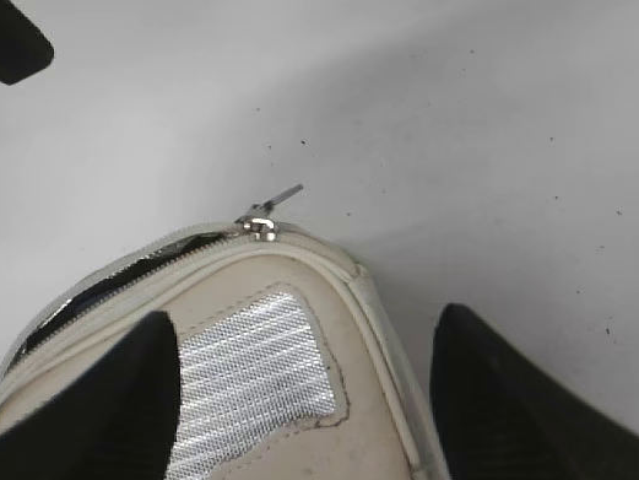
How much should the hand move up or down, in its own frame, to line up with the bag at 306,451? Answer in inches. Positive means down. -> 2.2
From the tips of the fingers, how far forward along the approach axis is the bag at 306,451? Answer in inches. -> 1.3
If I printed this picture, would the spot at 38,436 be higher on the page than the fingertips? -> no
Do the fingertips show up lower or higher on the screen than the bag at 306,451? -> higher
